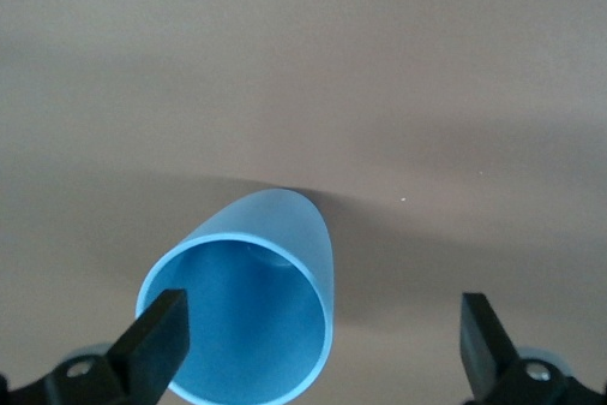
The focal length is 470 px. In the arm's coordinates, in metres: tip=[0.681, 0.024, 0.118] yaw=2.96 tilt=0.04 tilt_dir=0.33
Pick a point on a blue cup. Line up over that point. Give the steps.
Blue cup: pixel (253, 269)
Where the gripper would land: (346, 205)
Error right in the image ≈ -0.056 m
Error up in the image ≈ -0.037 m
Image right, in the arm's axes = (cos(yaw), sin(yaw)) = (cos(2.96), sin(2.96)) = (-0.984, 0.181)
Image up, in the arm's axes = (-sin(yaw), cos(yaw)) = (-0.181, -0.984)
Move = error right * image right + error up * image up = -0.056 * (-0.984, 0.181) + (-0.037) * (-0.181, -0.984) = (0.062, 0.026) m
New position = tip + move = (0.681, 0.024) + (0.062, 0.026) = (0.743, 0.050) m
Distance to move = sqrt(0.062^2 + 0.026^2) = 0.067 m
Lined up already (within 0.02 m)? 0.067 >= 0.02, so no
